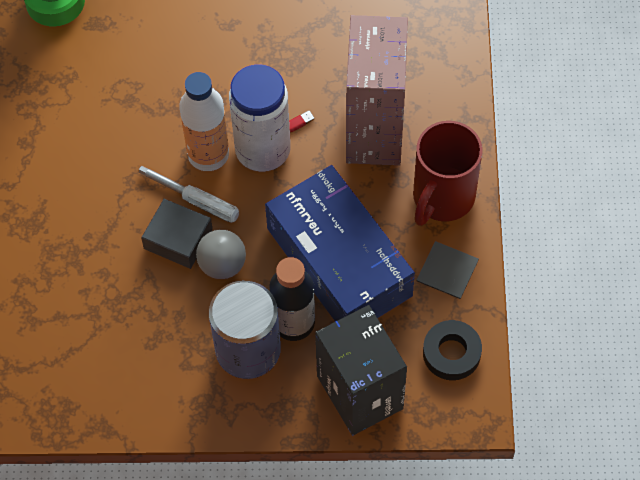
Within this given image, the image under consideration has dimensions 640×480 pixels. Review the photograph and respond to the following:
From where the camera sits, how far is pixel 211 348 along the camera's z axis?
75.45 inches

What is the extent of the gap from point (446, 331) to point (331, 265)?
15.0cm

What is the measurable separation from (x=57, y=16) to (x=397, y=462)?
2.831ft

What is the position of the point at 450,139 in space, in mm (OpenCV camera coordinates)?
(151, -116, 1954)

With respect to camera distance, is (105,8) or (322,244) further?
(105,8)

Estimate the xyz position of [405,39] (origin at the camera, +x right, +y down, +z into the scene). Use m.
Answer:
(0.096, -0.224, 1.892)

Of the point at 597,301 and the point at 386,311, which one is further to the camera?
the point at 597,301

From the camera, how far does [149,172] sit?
200.2cm

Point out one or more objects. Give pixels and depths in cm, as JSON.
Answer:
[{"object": "box", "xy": [339, 246], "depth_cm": 189.9}, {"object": "tile", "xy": [447, 270], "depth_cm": 195.2}]

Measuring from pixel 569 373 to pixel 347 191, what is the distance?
779mm

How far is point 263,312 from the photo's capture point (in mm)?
1815

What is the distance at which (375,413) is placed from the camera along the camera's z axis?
1.84m

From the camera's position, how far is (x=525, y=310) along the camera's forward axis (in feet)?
8.61

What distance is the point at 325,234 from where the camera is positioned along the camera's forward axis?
1.91 meters

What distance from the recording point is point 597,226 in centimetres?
268.7

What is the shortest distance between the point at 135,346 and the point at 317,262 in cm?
22.9

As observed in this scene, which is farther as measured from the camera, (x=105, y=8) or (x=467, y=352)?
(x=105, y=8)

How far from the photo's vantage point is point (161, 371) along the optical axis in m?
1.91
